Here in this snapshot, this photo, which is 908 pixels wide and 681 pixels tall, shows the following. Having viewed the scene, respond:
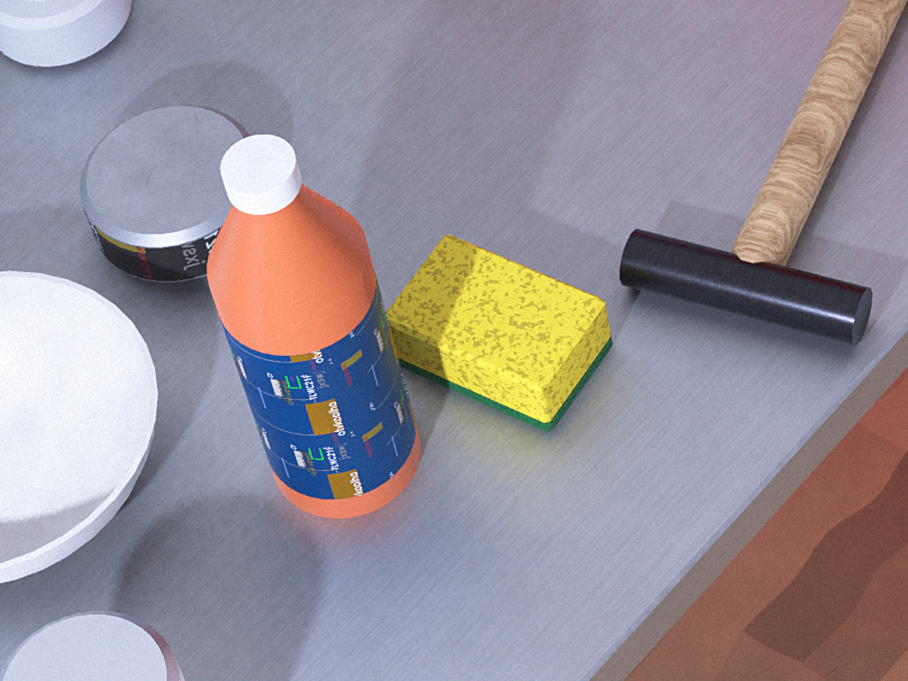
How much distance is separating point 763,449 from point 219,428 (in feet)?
0.802

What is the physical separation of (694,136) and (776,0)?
9.1 centimetres

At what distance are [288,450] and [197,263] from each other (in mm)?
148

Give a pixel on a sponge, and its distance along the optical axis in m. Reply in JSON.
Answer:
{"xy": [499, 332], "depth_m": 1.397}

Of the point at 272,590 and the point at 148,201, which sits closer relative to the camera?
the point at 272,590

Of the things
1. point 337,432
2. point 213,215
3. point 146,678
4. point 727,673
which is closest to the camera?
point 146,678

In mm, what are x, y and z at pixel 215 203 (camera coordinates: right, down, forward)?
(-109, -63, 1462)

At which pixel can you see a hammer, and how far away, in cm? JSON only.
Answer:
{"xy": [782, 207], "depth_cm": 142.7}

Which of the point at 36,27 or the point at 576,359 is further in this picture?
the point at 36,27

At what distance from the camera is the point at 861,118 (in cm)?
148.3

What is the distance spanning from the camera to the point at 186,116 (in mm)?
1497

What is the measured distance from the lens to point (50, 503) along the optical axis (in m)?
1.414

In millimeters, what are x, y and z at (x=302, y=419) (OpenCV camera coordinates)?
(-63, 33, 1332)

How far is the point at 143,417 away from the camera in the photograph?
1.399m

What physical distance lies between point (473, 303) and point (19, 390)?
0.700ft

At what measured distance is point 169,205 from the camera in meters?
1.466

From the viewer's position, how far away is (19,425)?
1.442 m

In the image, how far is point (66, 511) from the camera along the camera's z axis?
1.410 metres

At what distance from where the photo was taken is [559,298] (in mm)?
1403
